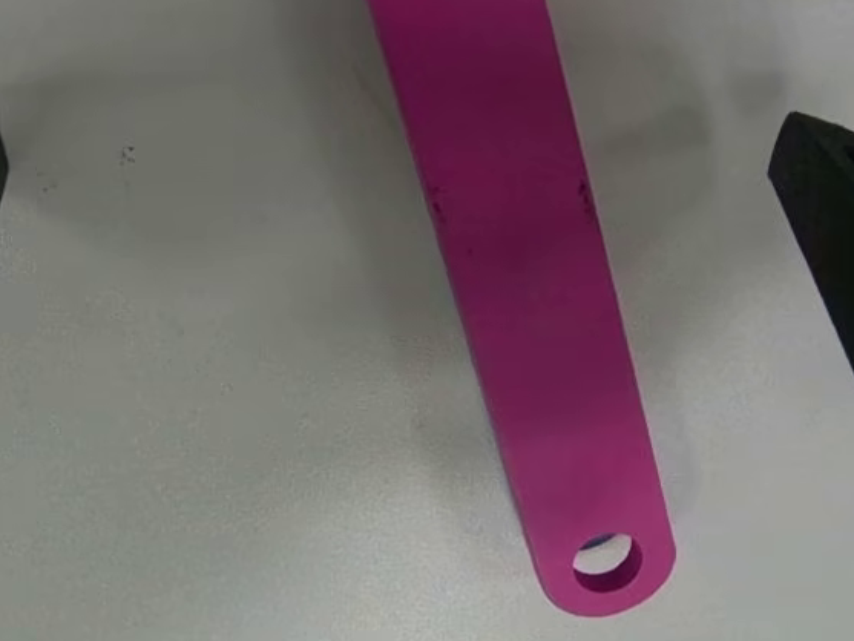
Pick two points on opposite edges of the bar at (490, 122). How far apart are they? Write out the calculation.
Actual span ≈ 2.0 cm
Edges: (409, 143), (571, 103)
Apparent span = √((571 - 409)² + (143 - 103)²) = 167 px
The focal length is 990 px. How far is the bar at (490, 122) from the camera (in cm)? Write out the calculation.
Depth = focal length · actual span / apparent span = 990 · 2.0 / 167 = 11.9 cm
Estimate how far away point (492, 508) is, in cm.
14.5
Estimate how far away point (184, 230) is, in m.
0.131
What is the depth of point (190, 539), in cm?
14.4
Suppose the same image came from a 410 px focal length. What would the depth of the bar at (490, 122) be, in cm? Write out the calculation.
Depth = focal length · actual span / apparent span = 410 · 2.0 / 167 = 4.9 cm
